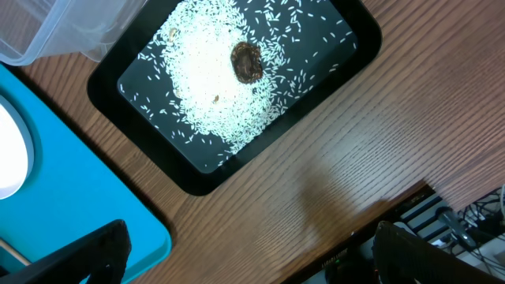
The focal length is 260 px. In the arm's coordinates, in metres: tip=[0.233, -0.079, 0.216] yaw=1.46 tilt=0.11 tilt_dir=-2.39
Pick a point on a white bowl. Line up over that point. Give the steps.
White bowl: at (16, 144)
Where the gripper would land: (267, 105)
Error right in the picture ≈ -0.347 m
Error up in the picture ≈ -0.063 m
Picture right, in the arm's axes = (cos(yaw), sin(yaw)) = (cos(1.46), sin(1.46)) = (0.111, 0.994)
Picture up, in the arm's axes = (-sin(yaw), cos(yaw)) = (-0.994, 0.111)
Move = error right * picture right + error up * picture up = -0.347 * (0.111, 0.994) + (-0.063) * (-0.994, 0.111) = (0.024, -0.352) m
Goal = tip + move = (0.233, -0.079) + (0.024, -0.352) = (0.257, -0.431) m
Distance to move = sqrt(0.024^2 + (-0.352)^2) = 0.353 m
Lined up before moving (within 0.02 m)? 0.353 >= 0.02, so no
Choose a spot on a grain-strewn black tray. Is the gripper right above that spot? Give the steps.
Grain-strewn black tray: at (190, 161)
Where the gripper would land: (267, 105)
Error right in the picture ≈ -0.101 m
Error up in the picture ≈ -0.080 m
Picture right, in the arm's axes = (cos(yaw), sin(yaw)) = (cos(1.46), sin(1.46)) = (0.111, 0.994)
Picture up, in the arm's axes = (-sin(yaw), cos(yaw)) = (-0.994, 0.111)
Move = error right * picture right + error up * picture up = -0.101 * (0.111, 0.994) + (-0.080) * (-0.994, 0.111) = (0.068, -0.109) m
Goal = tip + move = (0.233, -0.079) + (0.068, -0.109) = (0.301, -0.188) m
Distance to move = sqrt(0.068^2 + (-0.109)^2) = 0.128 m
Lined up (within 0.02 m)? 0.128 >= 0.02, so no
